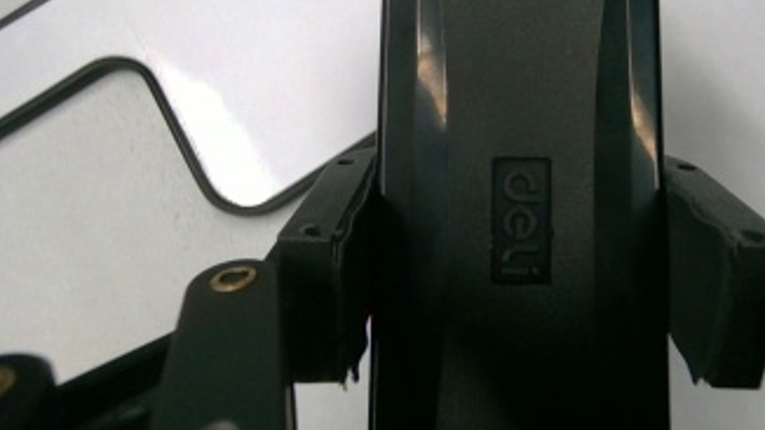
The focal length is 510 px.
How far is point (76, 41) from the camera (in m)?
0.185
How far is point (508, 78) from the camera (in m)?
0.077
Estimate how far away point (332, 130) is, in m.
0.165
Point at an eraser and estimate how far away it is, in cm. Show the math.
Position in the image: (522, 160)
Edge pixels: (378, 150), (660, 150)
Size in the image = 660 − 378 = 282 px
Physical size ≈ 4.2 cm
Depth = focal length × physical size ÷ size in the image = 510 × 4.2 ÷ 282 = 7.6 cm
